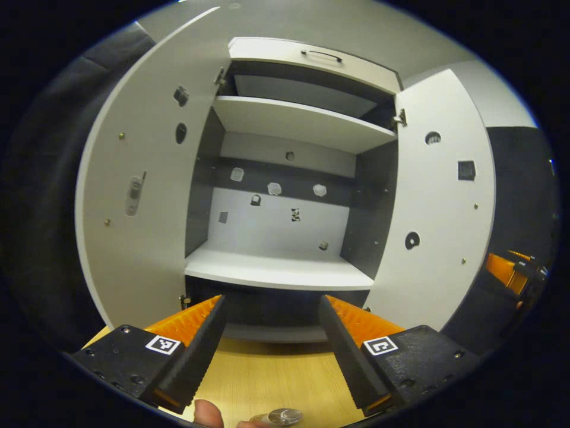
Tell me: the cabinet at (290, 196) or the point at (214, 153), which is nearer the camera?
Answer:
The point at (214, 153).
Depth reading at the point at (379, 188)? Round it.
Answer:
Around 19 in.
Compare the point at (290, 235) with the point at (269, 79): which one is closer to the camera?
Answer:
The point at (269, 79).
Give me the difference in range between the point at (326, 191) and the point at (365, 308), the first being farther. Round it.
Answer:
Around 10 in.
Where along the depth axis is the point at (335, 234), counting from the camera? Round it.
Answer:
Around 26 in.
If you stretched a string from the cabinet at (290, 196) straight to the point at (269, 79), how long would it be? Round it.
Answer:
Around 17 in.
